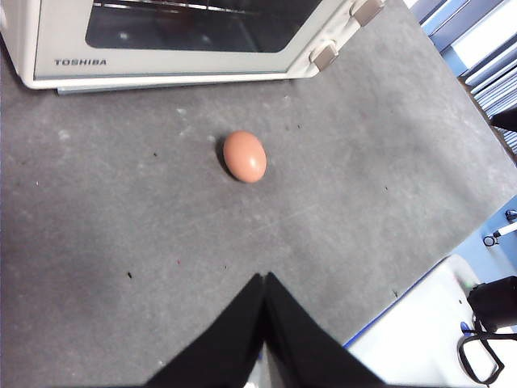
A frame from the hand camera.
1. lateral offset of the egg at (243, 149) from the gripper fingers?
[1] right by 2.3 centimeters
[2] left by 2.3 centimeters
2
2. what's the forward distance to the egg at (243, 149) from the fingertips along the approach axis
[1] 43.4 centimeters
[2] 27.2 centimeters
2
